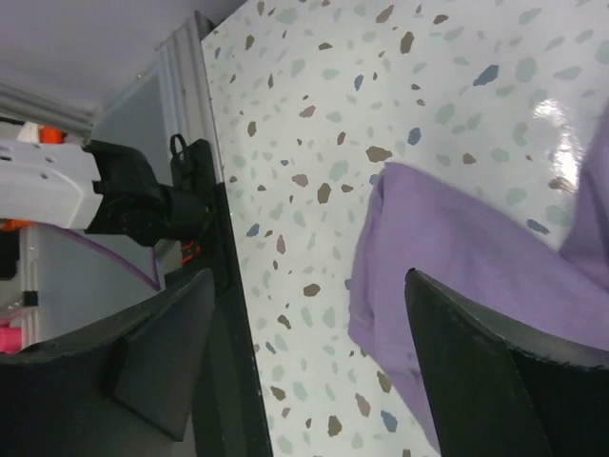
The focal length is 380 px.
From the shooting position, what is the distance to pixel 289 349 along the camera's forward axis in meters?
0.384

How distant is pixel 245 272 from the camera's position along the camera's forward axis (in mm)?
430

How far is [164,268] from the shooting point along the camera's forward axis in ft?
1.677

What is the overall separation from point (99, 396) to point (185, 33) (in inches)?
22.90

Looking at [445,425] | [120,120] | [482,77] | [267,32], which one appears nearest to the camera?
[445,425]

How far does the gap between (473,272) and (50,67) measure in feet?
2.132

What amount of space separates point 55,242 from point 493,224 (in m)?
0.751

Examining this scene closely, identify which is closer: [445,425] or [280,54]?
[445,425]

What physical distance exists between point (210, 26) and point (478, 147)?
0.426 meters

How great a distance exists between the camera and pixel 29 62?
0.543m

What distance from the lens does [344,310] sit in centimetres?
35.3

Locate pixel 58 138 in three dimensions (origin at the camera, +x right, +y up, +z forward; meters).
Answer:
(-0.484, 0.183, 0.706)

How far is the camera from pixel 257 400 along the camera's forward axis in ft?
1.302

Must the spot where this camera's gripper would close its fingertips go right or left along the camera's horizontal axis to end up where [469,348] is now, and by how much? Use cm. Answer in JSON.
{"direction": "right", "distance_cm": 4.1}

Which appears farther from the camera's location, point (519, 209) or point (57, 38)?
point (57, 38)

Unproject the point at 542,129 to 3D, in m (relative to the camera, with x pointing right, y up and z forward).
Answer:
(0.173, 0.078, 0.278)

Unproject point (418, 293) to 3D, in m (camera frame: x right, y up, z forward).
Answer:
(0.039, -0.022, 0.139)

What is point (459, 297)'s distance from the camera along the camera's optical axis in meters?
0.113

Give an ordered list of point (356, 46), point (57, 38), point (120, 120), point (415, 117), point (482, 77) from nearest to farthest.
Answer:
point (482, 77) < point (415, 117) < point (356, 46) < point (57, 38) < point (120, 120)

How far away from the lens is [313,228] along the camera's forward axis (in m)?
0.383

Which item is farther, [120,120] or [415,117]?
[120,120]

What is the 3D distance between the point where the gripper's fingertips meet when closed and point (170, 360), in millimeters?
61

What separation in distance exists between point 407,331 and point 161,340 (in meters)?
0.255

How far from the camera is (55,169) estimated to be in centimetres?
30.8

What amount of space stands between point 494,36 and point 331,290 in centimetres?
26.0

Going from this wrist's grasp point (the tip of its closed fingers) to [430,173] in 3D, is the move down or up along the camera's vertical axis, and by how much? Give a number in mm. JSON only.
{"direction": "up", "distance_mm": 70}

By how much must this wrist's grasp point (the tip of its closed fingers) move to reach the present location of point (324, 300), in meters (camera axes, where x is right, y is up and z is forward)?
(0.014, -0.047, 0.218)
